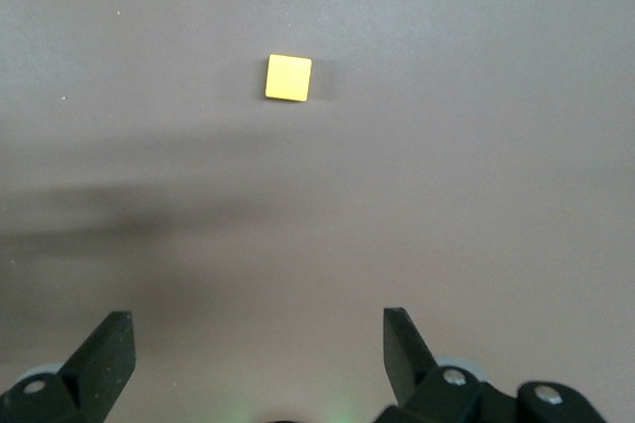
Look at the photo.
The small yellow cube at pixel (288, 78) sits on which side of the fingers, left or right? From what I can see, right.
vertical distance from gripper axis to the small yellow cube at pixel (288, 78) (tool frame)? Jog 11.9 cm up.
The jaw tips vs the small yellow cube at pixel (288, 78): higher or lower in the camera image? In the camera image, the jaw tips appear lower than the small yellow cube at pixel (288, 78).
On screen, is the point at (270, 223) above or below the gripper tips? In the camera image, the point at (270, 223) is above the gripper tips.
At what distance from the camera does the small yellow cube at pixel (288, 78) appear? It's about 51.9 cm away.
